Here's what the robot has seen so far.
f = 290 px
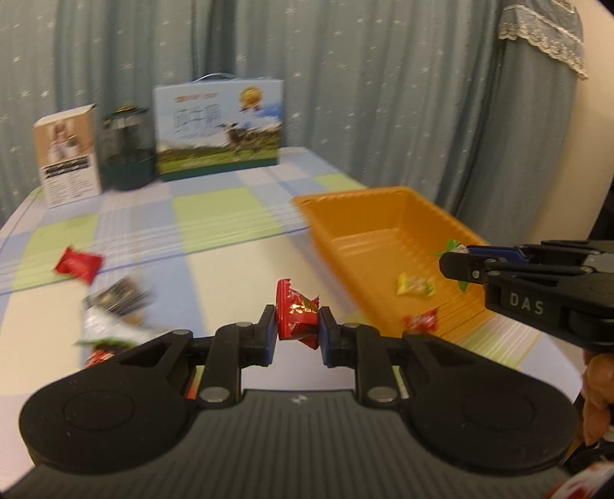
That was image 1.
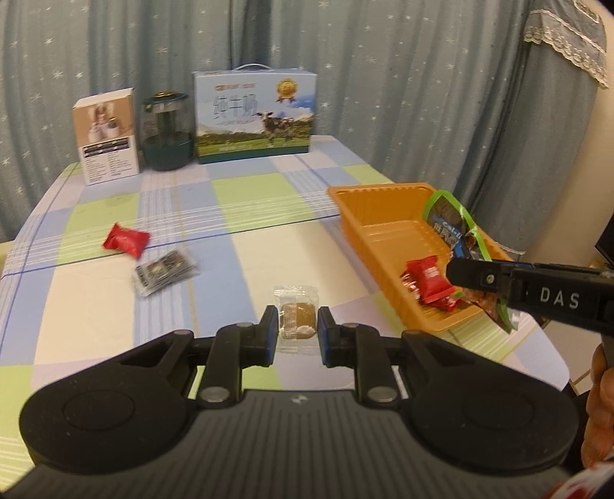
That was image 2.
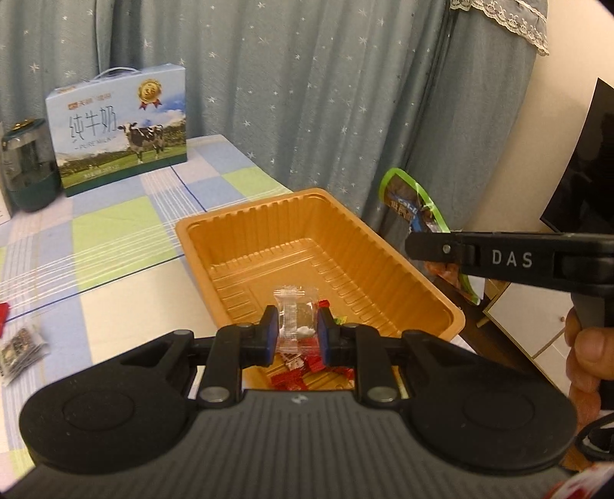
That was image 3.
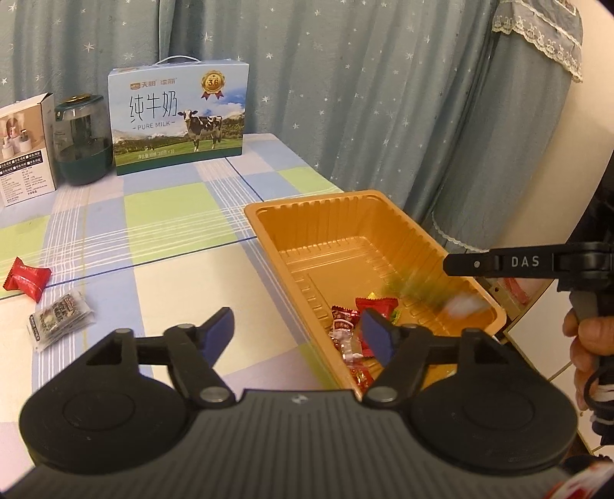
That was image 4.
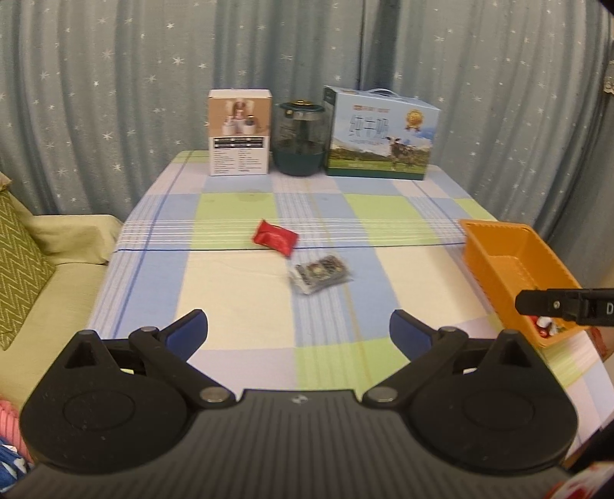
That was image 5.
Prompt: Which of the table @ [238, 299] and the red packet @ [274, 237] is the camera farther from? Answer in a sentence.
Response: I'd go with the red packet.

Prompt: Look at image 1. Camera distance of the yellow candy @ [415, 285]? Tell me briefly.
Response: 0.336 metres or so.

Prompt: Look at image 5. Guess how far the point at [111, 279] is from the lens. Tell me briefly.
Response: Close to 0.353 metres.

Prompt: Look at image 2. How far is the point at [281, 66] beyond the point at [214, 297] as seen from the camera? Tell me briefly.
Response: 0.361 metres behind.

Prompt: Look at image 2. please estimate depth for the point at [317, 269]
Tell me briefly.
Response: Close to 0.389 metres.

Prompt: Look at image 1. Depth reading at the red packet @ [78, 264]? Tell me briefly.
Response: Approximately 0.293 metres.

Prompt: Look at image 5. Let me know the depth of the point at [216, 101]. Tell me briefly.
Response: Roughly 0.525 metres from the viewpoint.

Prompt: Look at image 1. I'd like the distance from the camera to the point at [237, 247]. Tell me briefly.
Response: 0.393 metres, roughly.

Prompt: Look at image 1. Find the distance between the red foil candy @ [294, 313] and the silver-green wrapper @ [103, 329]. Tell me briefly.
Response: Looks like 0.207 metres.

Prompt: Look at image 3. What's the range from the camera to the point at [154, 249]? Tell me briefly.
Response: Estimated at 0.360 metres.

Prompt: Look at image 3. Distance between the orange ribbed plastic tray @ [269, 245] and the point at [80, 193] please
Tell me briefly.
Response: ~0.399 metres

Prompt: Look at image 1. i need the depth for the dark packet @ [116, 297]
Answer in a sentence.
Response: The depth is 0.265 metres.

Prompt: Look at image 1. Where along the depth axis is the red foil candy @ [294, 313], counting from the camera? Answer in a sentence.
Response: It's about 0.136 metres away.

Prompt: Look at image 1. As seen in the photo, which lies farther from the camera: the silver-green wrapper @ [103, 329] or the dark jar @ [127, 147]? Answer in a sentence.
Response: The dark jar is further.

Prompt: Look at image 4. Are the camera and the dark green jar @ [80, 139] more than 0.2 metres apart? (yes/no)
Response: Yes.

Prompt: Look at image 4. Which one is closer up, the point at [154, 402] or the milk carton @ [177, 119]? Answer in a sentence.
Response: The closer one is the point at [154, 402].

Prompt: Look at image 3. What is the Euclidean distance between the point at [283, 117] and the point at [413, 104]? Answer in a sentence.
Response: My estimate is 0.652 metres.

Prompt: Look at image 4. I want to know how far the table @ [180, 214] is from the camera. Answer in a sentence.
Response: I'd say 0.408 metres.

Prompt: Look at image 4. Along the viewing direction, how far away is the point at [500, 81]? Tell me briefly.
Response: 0.778 metres from the camera.

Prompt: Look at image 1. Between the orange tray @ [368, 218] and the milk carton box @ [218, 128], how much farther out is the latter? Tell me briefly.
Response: Estimated 0.110 metres.

